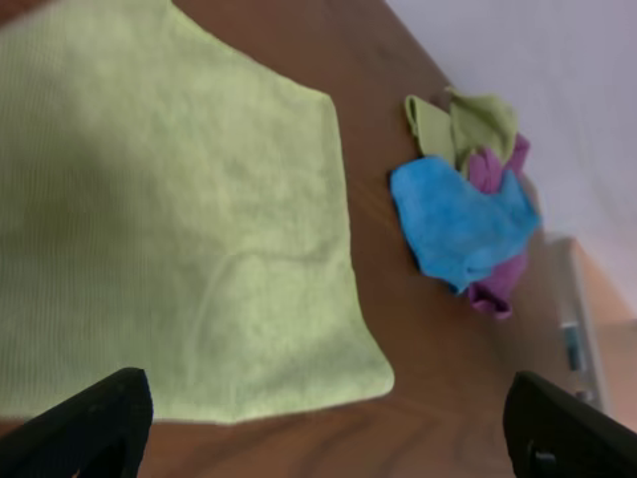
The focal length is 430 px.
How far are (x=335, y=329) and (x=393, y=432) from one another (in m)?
0.11

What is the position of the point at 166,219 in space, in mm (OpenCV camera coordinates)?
(-88, -11, 250)

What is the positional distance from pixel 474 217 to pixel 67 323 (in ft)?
1.47

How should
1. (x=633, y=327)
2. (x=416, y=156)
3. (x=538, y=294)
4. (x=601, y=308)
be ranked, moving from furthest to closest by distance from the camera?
(x=633, y=327), (x=601, y=308), (x=538, y=294), (x=416, y=156)

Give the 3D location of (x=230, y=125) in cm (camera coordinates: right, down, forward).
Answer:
(-6.2, -8.0, 30.4)

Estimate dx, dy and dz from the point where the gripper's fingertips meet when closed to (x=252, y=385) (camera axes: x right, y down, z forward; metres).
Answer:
(-0.041, 0.058, 0.175)

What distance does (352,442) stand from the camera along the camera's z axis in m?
0.33

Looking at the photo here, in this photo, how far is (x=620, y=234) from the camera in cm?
131.0

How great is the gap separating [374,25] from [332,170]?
26.4cm

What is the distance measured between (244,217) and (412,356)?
0.23m

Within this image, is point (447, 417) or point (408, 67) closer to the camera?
point (447, 417)

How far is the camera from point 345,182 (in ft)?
1.31

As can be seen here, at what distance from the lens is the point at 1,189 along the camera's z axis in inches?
7.48

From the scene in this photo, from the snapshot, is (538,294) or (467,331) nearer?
(467,331)

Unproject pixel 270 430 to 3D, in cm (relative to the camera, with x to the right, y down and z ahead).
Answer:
(-3.1, 12.1, 27.2)

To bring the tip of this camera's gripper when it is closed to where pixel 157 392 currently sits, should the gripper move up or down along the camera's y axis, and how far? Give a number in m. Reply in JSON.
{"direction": "down", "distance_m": 0.045}

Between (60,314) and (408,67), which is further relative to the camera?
(408,67)

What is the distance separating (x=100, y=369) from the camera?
204 mm

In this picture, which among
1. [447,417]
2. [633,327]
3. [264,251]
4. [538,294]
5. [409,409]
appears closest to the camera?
[264,251]

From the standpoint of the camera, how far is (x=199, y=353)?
24.6 cm

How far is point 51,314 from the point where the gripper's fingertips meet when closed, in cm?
15.5

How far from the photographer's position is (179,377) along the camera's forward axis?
0.23 meters

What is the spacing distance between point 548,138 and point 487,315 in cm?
49.2

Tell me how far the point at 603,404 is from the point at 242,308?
1.22 m

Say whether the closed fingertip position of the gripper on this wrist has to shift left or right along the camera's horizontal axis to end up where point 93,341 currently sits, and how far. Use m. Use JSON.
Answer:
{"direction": "left", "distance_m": 0.107}

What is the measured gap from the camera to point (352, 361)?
1.090ft

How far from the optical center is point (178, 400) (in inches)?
9.05
